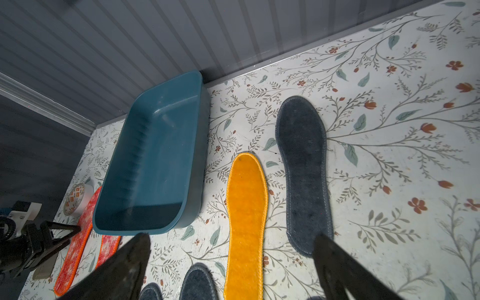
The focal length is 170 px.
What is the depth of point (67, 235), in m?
0.411
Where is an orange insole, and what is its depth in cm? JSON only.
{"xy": [247, 191], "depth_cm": 30.2}
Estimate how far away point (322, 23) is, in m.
0.357
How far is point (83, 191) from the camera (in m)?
0.501
